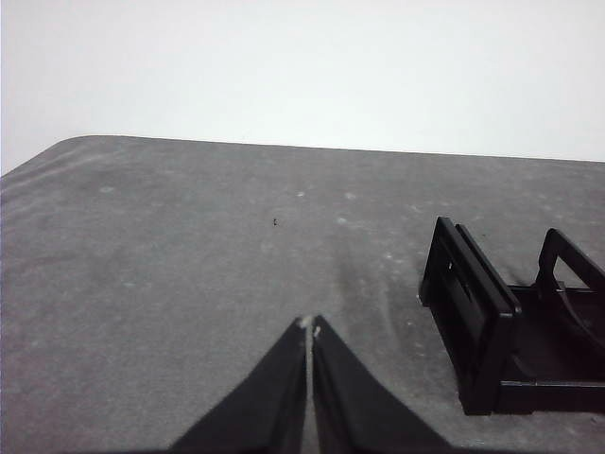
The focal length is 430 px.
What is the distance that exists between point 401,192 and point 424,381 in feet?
1.081

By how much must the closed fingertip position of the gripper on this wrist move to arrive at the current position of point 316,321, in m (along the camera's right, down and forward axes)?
(0.004, 0.041, 0.200)

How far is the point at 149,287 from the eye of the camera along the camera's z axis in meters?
0.364

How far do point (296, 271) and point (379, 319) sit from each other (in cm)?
9.2

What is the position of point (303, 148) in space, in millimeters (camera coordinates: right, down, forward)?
(-10, -133, 722)

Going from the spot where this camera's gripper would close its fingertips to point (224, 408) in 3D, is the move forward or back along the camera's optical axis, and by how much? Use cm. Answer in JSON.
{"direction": "back", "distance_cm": 4.5}

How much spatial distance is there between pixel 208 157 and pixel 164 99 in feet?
0.426

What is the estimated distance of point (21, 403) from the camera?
25.5 cm

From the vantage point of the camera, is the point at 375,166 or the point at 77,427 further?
the point at 375,166

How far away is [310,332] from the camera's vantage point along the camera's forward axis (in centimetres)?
32.5

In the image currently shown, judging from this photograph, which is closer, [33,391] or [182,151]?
[33,391]

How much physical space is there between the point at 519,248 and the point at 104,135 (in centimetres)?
64.8

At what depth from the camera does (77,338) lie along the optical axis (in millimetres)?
306

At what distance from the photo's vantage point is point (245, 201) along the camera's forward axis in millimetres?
525

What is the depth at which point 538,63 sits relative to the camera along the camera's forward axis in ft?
2.211

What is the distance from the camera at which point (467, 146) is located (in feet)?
2.416

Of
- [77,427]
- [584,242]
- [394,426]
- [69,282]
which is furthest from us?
[584,242]

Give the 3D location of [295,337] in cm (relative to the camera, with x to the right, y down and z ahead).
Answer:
(-0.4, 2.8, 10.9)

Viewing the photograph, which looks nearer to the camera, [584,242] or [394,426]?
[394,426]

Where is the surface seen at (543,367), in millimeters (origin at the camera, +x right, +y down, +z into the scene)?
(163, 98, 302)

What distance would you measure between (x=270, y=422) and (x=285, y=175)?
21.59 inches

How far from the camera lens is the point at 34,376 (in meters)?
0.273

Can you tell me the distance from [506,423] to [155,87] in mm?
651

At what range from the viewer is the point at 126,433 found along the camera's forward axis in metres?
0.242

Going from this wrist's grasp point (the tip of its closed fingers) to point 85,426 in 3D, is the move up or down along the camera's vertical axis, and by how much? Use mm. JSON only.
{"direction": "down", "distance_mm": 83}

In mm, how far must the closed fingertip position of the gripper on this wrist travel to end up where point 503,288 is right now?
169

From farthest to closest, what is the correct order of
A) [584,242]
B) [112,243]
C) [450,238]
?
[584,242], [112,243], [450,238]
